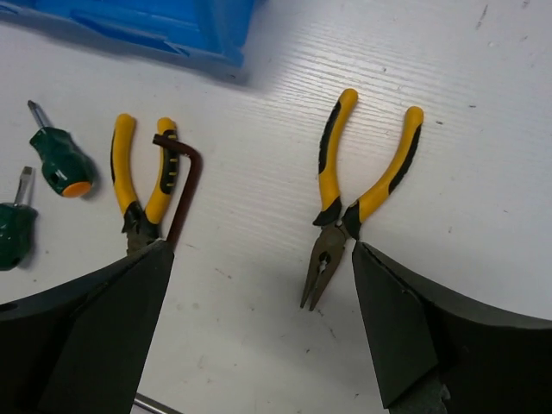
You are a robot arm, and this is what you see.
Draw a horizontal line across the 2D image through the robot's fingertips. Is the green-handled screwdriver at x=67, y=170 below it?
No
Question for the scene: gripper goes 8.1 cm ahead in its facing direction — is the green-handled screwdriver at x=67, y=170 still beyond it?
Yes
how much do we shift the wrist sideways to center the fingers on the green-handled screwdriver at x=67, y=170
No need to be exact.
0.16 m to the left
